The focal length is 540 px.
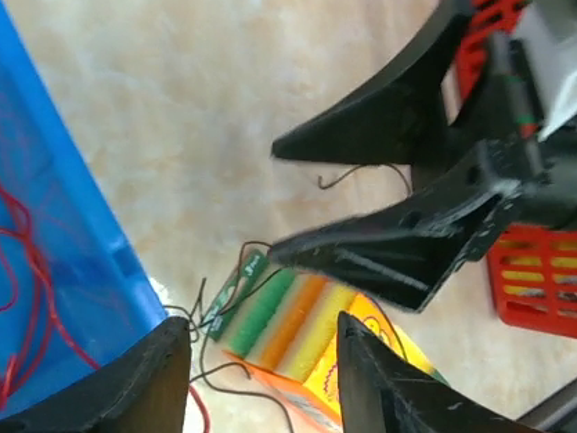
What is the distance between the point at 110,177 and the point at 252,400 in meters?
0.17

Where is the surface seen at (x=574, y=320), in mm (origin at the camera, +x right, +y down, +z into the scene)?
(238, 87, 456)

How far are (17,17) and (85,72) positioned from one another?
4.5cm

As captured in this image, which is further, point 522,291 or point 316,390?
point 522,291

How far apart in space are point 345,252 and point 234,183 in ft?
0.46

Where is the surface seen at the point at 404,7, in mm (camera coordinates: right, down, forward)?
(101, -183, 495)

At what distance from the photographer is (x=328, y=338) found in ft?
1.05

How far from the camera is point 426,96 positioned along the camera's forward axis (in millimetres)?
279

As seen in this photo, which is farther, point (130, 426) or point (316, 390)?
point (316, 390)

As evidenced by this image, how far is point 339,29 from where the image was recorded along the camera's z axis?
445 millimetres

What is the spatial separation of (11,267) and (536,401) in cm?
51.9

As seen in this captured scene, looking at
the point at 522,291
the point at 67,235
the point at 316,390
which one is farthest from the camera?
the point at 522,291

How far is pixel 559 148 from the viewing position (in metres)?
0.23

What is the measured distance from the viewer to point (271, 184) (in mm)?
390

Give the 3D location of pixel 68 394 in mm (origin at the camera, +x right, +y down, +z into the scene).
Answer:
(-37, 30, 87)

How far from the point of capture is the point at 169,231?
339 millimetres

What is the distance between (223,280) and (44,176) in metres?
0.17

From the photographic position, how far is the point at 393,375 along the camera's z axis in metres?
0.10

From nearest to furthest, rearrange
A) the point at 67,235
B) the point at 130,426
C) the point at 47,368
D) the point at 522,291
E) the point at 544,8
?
the point at 130,426
the point at 544,8
the point at 67,235
the point at 47,368
the point at 522,291

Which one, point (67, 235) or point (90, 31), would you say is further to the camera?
point (90, 31)

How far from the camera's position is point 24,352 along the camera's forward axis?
0.906ft

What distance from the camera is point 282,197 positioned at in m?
0.40

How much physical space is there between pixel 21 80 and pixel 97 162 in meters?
0.13
